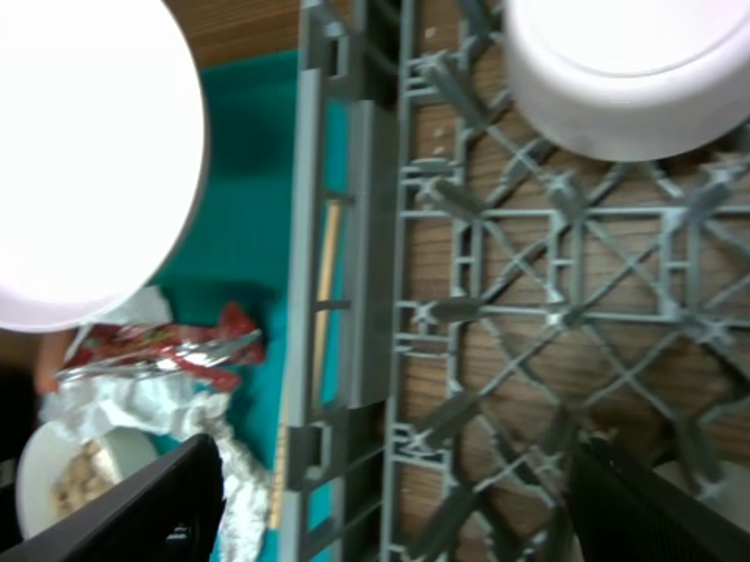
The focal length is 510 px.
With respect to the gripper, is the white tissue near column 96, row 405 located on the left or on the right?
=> left
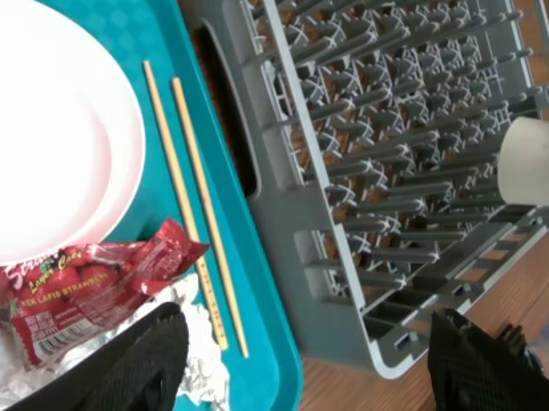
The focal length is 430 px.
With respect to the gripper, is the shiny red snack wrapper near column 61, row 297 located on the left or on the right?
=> left
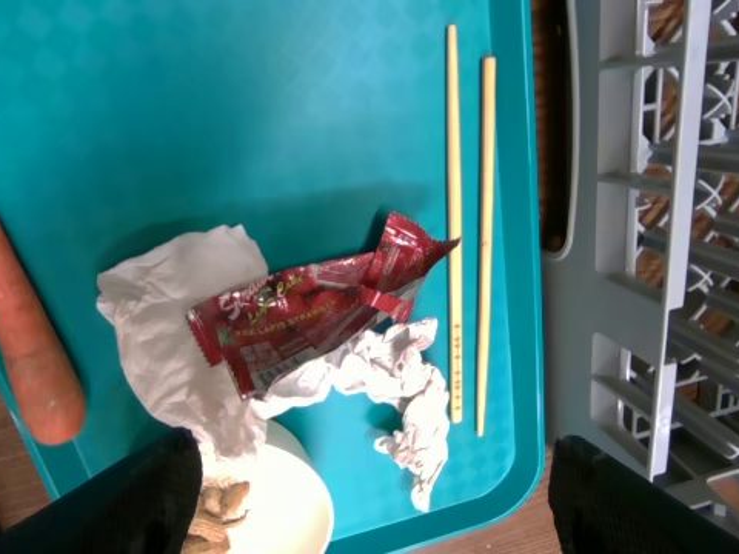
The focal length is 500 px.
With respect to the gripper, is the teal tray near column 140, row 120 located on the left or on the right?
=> left
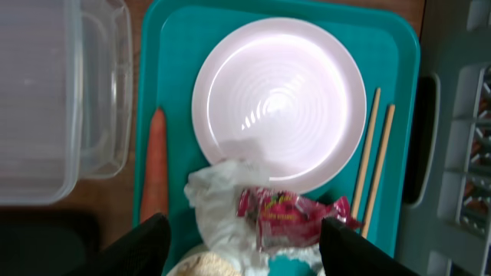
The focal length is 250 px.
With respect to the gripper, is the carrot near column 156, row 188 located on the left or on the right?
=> left
